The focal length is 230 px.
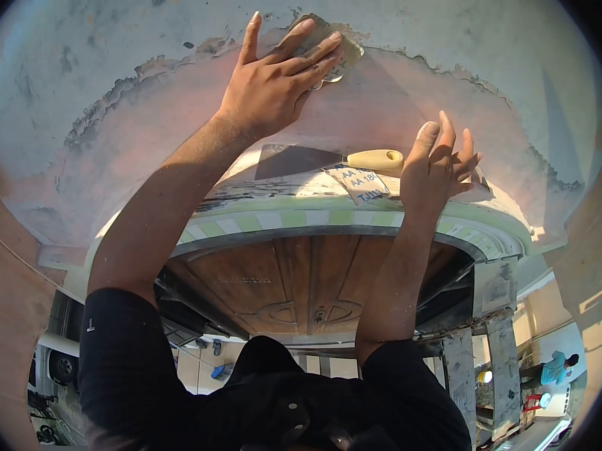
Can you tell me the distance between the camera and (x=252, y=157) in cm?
33.0

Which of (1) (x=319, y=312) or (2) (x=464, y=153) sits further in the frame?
(1) (x=319, y=312)

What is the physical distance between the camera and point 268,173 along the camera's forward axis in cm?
31.0

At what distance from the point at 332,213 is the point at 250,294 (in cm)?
89.0

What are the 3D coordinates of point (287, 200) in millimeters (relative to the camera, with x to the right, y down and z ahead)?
(-18, -33, 298)

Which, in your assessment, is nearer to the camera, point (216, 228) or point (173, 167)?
point (173, 167)

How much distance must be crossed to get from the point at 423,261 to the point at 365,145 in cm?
19.7

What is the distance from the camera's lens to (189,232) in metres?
0.527

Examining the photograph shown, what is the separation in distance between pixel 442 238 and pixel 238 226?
1.871 ft

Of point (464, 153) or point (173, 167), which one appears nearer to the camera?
point (173, 167)

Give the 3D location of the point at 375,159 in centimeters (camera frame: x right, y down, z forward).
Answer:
(10.1, -8.9, 29.3)

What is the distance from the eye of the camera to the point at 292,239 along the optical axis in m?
0.758

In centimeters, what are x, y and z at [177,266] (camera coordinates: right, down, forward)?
(-56.4, 19.0, 93.5)

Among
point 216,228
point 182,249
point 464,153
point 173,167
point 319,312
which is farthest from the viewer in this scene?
point 319,312

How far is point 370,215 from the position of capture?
490mm

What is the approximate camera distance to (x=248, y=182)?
0.308m

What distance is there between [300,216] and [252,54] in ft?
1.106

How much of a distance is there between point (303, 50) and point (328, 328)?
91.17 inches

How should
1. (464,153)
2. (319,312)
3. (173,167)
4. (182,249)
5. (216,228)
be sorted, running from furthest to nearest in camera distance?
(319,312) → (182,249) → (216,228) → (464,153) → (173,167)

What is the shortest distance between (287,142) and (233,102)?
0.121 meters

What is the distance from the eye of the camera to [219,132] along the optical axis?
0.236m

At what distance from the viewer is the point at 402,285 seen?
293 mm

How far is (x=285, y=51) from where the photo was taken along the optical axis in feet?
0.688
